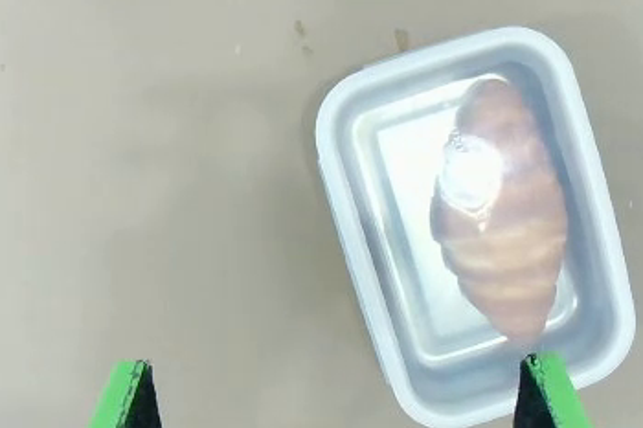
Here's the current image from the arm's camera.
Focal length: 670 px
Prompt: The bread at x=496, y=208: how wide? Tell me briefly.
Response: 0.07 m, roughly.

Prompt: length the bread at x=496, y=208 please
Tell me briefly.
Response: Roughly 0.14 m at its longest.

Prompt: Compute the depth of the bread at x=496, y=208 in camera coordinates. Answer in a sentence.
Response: I'd say 0.33 m.

